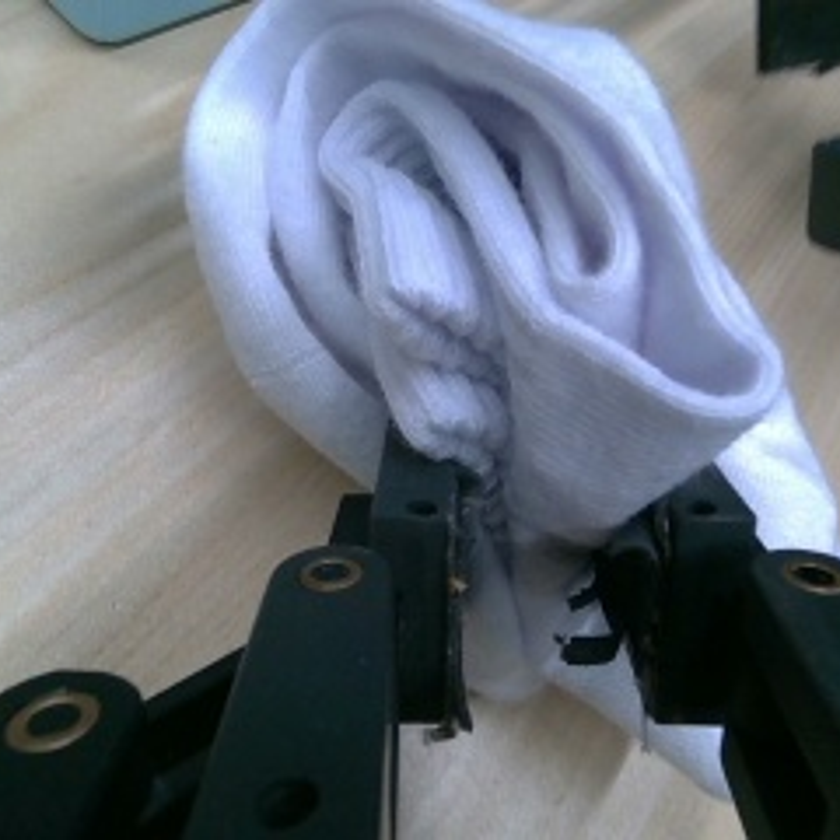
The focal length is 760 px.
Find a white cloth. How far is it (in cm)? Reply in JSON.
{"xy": [474, 288], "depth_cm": 8.2}
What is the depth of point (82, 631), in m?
0.096
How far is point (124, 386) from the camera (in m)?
0.110
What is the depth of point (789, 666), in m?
0.061
